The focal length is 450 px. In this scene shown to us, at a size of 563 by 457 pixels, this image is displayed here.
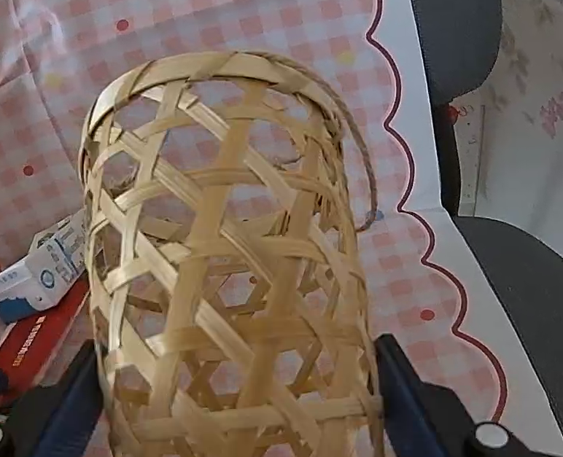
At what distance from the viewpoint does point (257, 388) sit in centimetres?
8.5

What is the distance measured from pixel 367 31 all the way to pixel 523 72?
1.151 feet

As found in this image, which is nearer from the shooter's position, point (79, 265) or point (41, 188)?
point (79, 265)

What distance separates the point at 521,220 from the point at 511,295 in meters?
0.435

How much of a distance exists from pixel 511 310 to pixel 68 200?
14.41 inches

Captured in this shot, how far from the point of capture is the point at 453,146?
365 millimetres

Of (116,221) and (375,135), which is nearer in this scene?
(116,221)

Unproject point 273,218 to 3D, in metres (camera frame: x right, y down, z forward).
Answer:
(-0.002, -0.002, 0.100)

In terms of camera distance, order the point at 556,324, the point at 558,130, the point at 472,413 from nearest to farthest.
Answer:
1. the point at 472,413
2. the point at 556,324
3. the point at 558,130

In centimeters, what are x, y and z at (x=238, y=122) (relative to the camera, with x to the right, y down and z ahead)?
(-1.0, -2.5, 10.3)

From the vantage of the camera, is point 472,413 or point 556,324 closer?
point 472,413

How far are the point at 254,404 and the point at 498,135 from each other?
676 millimetres

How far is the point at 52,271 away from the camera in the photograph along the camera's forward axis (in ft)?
0.987

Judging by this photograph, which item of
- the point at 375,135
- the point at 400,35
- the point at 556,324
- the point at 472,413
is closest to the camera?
the point at 472,413

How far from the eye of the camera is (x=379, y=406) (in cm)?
9.8

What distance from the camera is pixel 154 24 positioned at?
0.306 meters

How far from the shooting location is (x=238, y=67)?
0.108m

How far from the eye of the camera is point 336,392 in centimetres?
9.1

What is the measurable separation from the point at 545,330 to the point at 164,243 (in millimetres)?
237

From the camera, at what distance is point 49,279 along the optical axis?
0.296 metres

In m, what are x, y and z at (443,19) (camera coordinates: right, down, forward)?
(0.128, -0.160, 0.305)

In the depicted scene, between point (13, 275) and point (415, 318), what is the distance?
28.0 centimetres

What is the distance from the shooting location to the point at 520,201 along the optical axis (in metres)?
0.621
